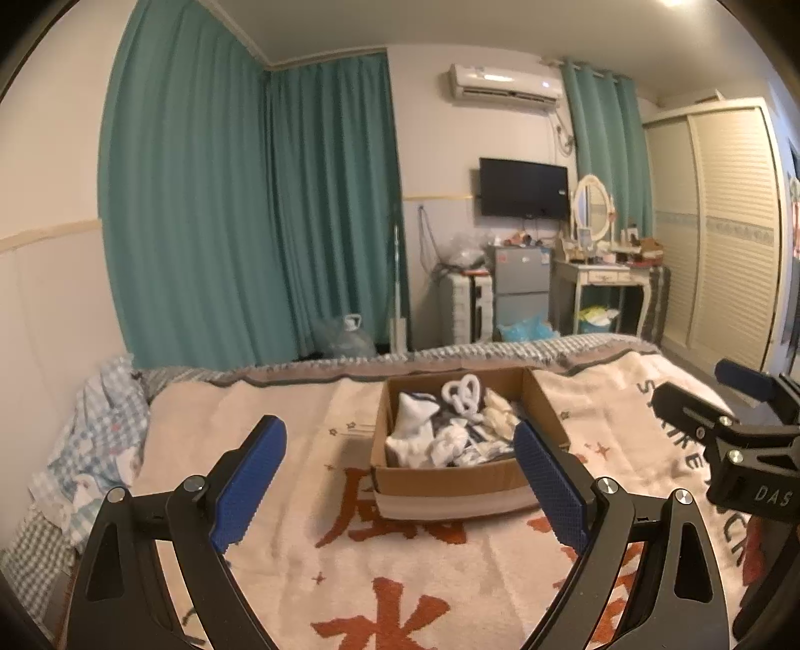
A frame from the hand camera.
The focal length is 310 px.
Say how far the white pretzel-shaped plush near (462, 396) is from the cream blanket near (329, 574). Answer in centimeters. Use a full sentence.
From the white pretzel-shaped plush near (462, 396) to the cream blanket near (329, 574) it is 28.7 centimeters.
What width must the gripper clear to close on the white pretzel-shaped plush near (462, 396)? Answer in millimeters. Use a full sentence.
The width of the white pretzel-shaped plush near (462, 396) is 54 millimeters.
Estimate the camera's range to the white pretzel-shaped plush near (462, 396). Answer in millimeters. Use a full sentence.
In camera coordinates, the white pretzel-shaped plush near (462, 396) has a depth of 405 millimeters.
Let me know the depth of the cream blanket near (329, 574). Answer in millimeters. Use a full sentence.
The depth of the cream blanket near (329, 574) is 267 millimeters.
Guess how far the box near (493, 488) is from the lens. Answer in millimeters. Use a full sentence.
In this image, the depth of the box near (493, 488) is roughly 283 millimeters.
